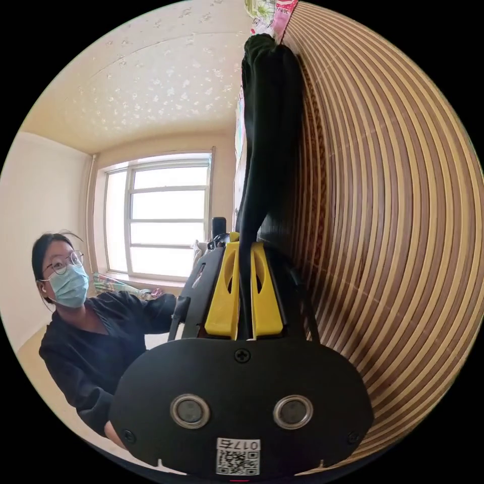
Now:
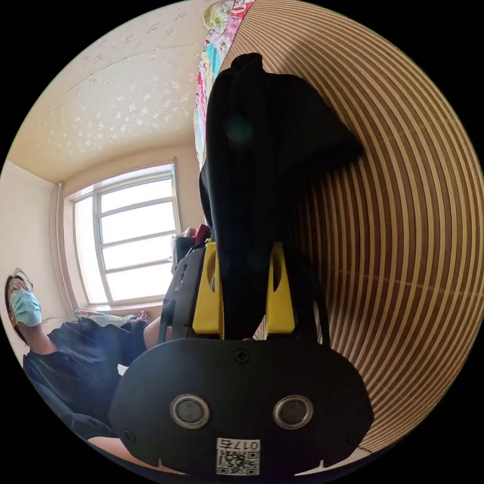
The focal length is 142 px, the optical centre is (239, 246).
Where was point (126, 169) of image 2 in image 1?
[163, 151]
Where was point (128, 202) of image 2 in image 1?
[161, 184]
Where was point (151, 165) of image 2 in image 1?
[189, 151]
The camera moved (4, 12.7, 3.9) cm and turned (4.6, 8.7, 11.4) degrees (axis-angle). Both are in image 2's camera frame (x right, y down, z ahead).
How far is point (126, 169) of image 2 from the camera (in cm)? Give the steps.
Same point in image 1: (163, 151)
Lens distortion: too large to triangulate
Depth by eye ≈ 150.9 cm
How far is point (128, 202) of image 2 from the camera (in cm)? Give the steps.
Same point in image 1: (161, 184)
Lens distortion: too large to triangulate
Depth by eye ≈ 178.6 cm
